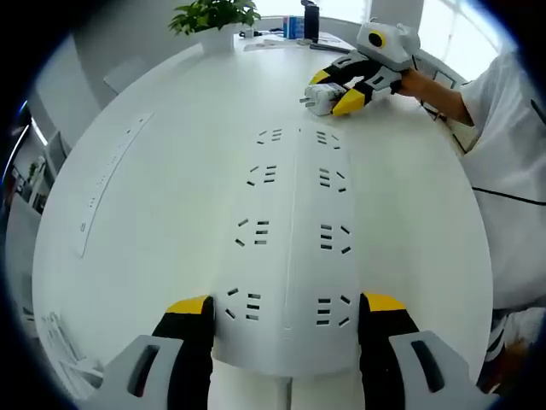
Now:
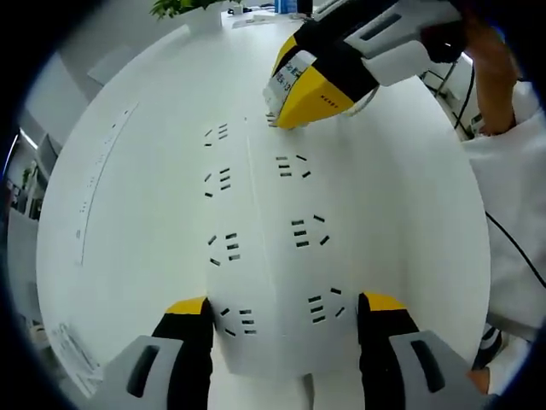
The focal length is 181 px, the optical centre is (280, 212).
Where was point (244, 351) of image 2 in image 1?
[242, 343]
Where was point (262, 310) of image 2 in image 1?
[264, 298]
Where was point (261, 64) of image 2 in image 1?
[270, 86]
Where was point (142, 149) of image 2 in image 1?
[156, 154]
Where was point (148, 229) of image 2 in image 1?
[155, 226]
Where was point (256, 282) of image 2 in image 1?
[260, 270]
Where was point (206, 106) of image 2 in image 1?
[218, 120]
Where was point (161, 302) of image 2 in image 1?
[160, 297]
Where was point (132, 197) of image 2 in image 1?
[142, 197]
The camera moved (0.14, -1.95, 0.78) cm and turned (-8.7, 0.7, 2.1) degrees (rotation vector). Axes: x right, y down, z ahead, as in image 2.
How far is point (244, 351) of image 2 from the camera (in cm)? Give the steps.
Same point in image 1: (242, 343)
Lens distortion: too large to triangulate
Depth ≈ 7.8 cm
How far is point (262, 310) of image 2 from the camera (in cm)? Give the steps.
Same point in image 1: (264, 298)
Lens distortion: too large to triangulate
Depth ≈ 8.4 cm
